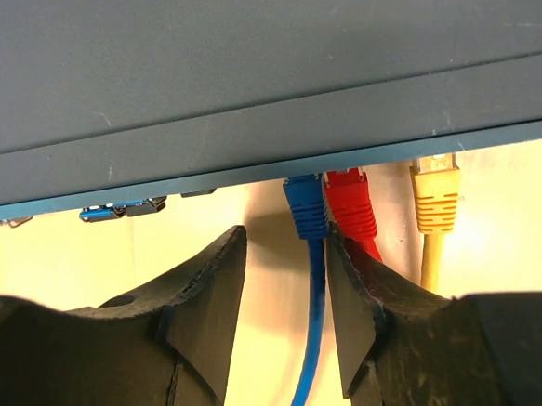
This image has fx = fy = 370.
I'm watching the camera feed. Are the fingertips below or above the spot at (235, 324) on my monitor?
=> The fingertips appear above the spot at (235, 324) in the camera image.
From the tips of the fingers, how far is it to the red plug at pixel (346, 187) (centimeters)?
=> The gap between the jaw tips and the red plug at pixel (346, 187) is about 4.6 cm.
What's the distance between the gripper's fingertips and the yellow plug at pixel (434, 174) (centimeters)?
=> The distance separating the yellow plug at pixel (434, 174) from the fingertips is 6.5 cm.
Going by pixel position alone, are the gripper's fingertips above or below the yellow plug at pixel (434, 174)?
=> The gripper's fingertips appear below the yellow plug at pixel (434, 174) in the picture.
